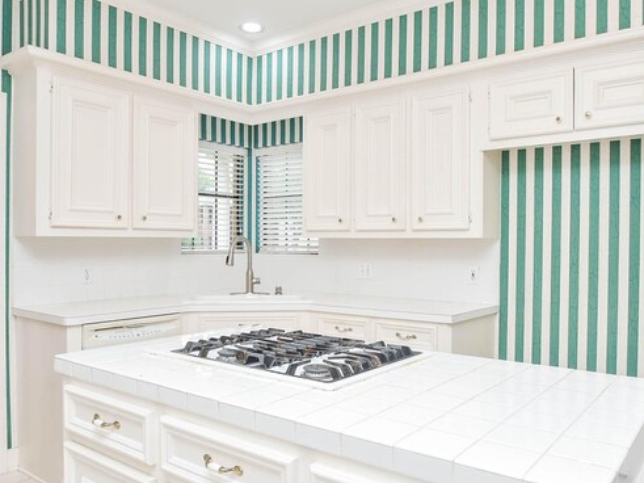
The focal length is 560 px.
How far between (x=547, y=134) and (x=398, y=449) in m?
2.31

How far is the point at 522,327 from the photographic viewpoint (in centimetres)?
327

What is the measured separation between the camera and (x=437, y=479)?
40.3 inches

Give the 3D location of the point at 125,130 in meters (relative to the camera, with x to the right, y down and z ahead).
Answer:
(-1.20, -0.67, 3.48)

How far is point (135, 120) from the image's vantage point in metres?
3.53

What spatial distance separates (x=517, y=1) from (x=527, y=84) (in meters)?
0.58

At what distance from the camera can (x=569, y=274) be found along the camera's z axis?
10.2 ft

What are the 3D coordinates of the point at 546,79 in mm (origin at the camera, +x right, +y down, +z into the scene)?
(1175, -848, 2898)

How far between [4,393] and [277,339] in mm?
2116

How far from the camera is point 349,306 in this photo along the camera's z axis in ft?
11.0

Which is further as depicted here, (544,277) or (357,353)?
(544,277)

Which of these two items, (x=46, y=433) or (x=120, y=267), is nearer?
(x=46, y=433)

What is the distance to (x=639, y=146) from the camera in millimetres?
2859

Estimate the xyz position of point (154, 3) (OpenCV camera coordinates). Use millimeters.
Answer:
(-1095, -1557, 3726)

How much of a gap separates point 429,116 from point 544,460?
2.63 meters

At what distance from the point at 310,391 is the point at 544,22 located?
2.64 metres

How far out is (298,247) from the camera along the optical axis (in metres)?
4.52

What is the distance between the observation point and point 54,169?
3.16 m

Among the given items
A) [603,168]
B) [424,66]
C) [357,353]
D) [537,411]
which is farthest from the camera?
[424,66]

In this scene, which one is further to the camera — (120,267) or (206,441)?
(120,267)

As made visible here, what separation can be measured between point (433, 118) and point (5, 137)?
2.49 meters

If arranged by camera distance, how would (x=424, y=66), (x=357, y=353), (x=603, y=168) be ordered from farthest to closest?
(x=424, y=66)
(x=603, y=168)
(x=357, y=353)

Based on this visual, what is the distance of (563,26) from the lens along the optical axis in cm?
304
